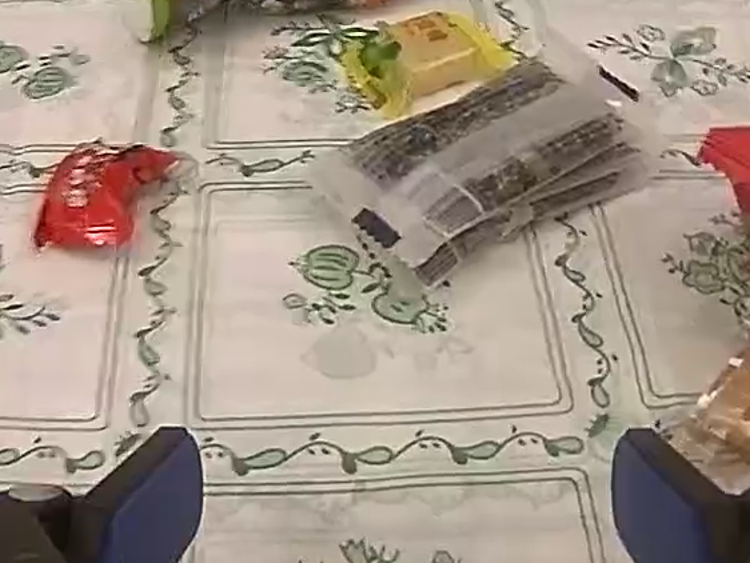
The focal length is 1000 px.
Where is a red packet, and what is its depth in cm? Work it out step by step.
Location: (91, 188)
Edges: (102, 245), (108, 145)
Size in pixels = √((108 - 102)² + (245 - 145)²) = 100 px
Actual size ≈ 2.5 cm
Distance = focal length · actual size / size in pixels = 1000 · 2.5 / 100 = 25.0 cm
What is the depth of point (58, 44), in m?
0.29
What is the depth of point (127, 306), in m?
0.23
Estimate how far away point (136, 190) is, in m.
0.24
